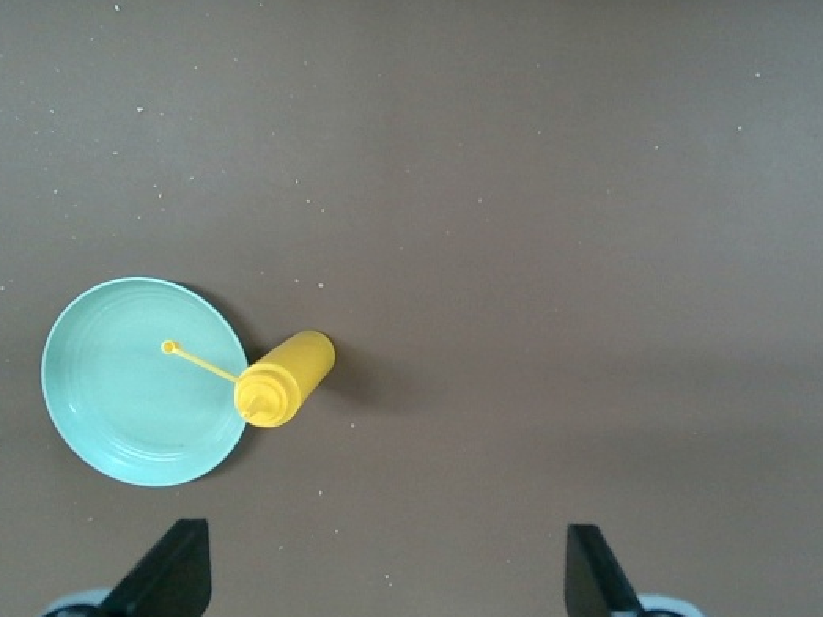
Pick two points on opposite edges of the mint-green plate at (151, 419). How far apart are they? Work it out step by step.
Physical size ≈ 19.7 cm
Opposite edges: (140, 483), (146, 277)
Size in pixels = √((146 - 140)² + (483 - 277)²) = 206 px
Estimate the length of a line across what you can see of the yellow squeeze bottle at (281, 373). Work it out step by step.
Physical size ≈ 4.3 cm
Opposite edges: (264, 356), (305, 397)
Size in pixels = √((305 - 264)² + (397 - 356)²) = 58 px
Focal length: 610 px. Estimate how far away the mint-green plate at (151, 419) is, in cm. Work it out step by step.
Distance = focal length · physical size / size in pixels = 610 · 19.7 / 206 = 58.3 cm
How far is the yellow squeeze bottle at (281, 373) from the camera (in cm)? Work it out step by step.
Distance = focal length · physical size / size in pixels = 610 · 4.3 / 58 = 45.2 cm
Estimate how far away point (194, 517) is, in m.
0.60
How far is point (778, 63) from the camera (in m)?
0.52
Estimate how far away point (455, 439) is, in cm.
57.7
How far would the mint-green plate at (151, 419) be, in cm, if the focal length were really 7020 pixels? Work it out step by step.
Distance = focal length · physical size / size in pixels = 7020 · 19.7 / 206 = 671.3 cm
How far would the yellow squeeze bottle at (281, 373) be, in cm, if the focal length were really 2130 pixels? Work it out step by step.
Distance = focal length · physical size / size in pixels = 2130 · 4.3 / 58 = 157.9 cm
